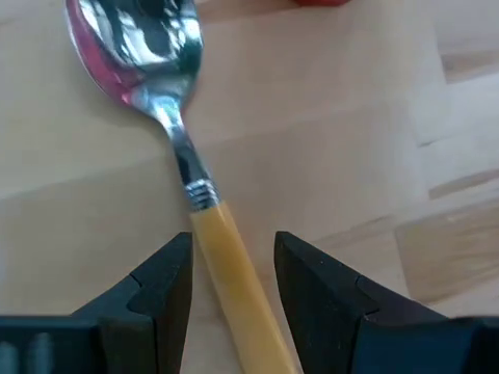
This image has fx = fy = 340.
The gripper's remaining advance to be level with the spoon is 22 mm.
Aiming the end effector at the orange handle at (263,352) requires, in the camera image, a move down.
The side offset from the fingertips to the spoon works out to 33 mm left.
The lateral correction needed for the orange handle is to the right.
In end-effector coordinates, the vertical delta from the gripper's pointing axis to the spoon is 64 mm up.
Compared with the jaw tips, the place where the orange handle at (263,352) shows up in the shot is lower.
